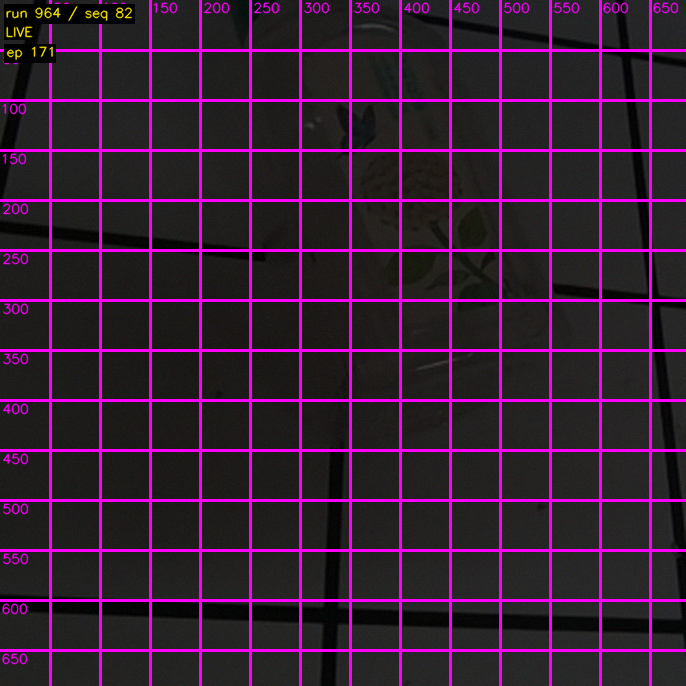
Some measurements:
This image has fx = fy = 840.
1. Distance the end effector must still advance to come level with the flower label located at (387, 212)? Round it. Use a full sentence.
Measured along the approach axis, the fingertips are short of the flower label located at (387, 212) by 5 inches.
